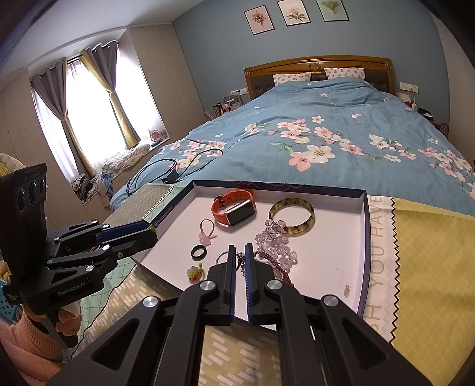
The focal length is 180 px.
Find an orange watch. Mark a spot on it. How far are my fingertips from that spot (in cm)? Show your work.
Where the fingertips would meet: pixel (239, 255), depth ~ 12.9 cm
Orange watch: pixel (245, 209), depth ~ 25.7 cm
Ahead = object depth - fingertip depth = 25.7 - 12.9 = 12.8 cm
Right of the fingertips ~ 0.8 cm
Down from the fingertips ~ -3.1 cm
Straight-line distance = sqrt(ahead**2 + right**2 + down**2) = sqrt(12.8**2 + 0.8**2 + (-3.1)**2) = 13.2 cm
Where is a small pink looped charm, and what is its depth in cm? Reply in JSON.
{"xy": [205, 240], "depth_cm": 24.7}
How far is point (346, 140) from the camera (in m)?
0.561
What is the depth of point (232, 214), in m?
0.250
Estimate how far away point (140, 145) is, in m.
2.142
